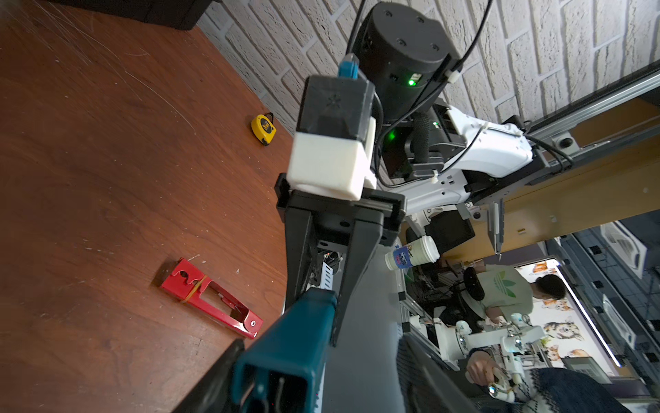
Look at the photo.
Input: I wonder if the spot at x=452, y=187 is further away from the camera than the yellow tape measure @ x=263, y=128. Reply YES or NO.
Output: NO.
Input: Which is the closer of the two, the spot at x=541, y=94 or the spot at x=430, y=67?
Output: The spot at x=430, y=67.
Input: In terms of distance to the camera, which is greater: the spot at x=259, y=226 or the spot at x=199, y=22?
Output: The spot at x=199, y=22.
